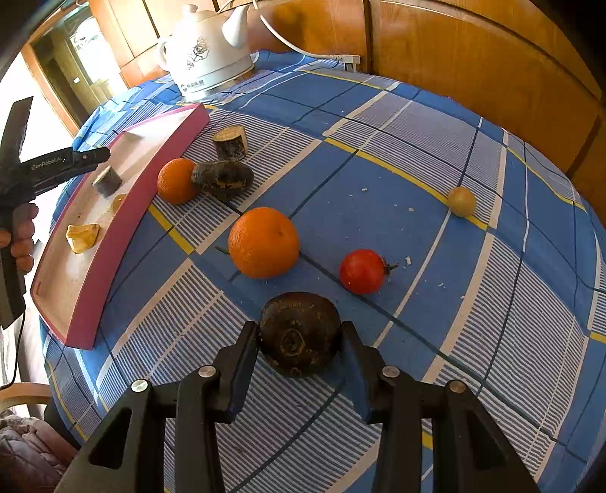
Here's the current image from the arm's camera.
1. Tell me the width of the larger orange ball at x=264, y=238 in the real world. No need to be exact.
Best guess: 4 cm.
2. Width across the dark round fruit at x=299, y=327, please. No need to be exact.
My estimate is 4 cm.
3. Which is farther from the spot the photo was taken from, the tan ball at x=461, y=199 or the dark round fruit at x=299, y=327?
I'd go with the tan ball.
4. What is the distance between the small glossy red fruit at x=363, y=272 and the larger orange ball at x=264, y=238, measured point to point? No need to be exact.
It's about 6 cm.
5. Estimate the camera's range to the small glossy red fruit at x=363, y=272. No need to be exact.
Its depth is about 12 cm.
